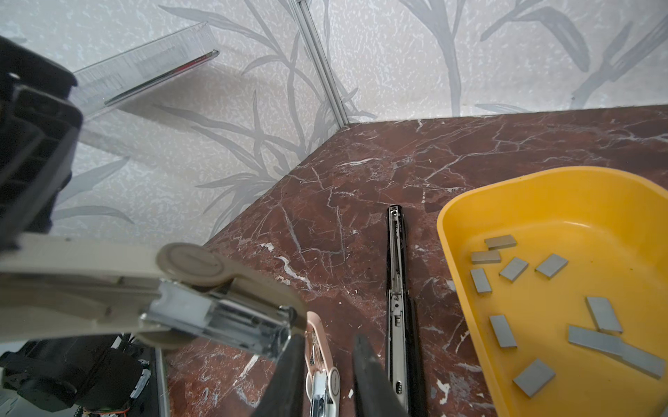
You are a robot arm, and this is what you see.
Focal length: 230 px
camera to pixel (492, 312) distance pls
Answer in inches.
9.0 in
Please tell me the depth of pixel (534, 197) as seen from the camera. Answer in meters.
0.255 m
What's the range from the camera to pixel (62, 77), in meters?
0.106 m
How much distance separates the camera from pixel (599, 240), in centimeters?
23.3 cm
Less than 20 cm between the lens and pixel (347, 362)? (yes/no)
no
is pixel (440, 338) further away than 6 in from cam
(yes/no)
yes
